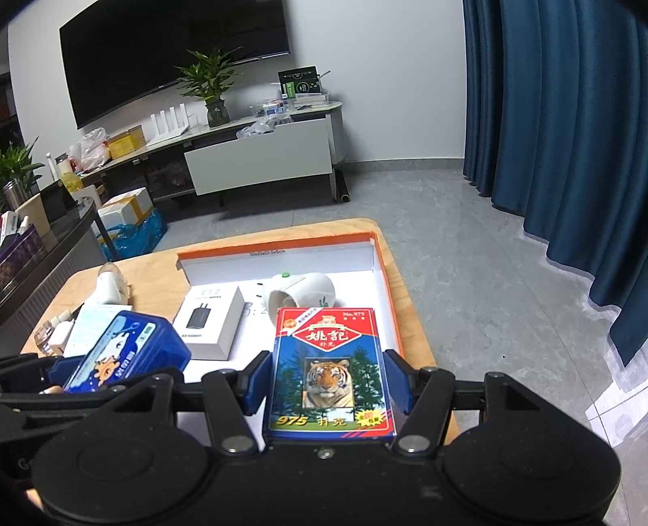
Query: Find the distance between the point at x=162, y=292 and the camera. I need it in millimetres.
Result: 356 millimetres
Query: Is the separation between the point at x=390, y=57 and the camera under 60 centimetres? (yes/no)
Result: no
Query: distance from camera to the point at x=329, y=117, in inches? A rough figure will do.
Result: 44 inches
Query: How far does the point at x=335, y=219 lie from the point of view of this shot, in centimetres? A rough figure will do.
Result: 127 centimetres
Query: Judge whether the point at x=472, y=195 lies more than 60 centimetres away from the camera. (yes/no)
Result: yes
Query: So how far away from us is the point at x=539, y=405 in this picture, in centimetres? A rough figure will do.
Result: 6 centimetres
